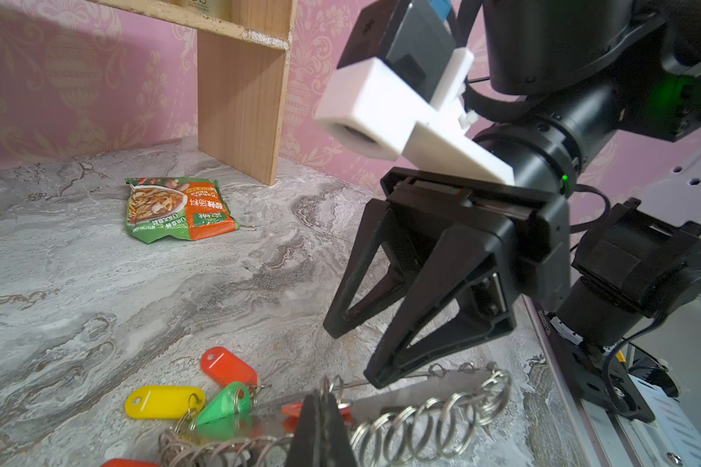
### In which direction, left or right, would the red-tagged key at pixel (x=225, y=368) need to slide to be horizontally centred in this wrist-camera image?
right

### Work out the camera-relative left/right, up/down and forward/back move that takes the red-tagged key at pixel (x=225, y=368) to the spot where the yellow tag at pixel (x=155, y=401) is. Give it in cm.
left by 3.7 centimeters, down by 0.9 centimeters and back by 2.8 centimeters

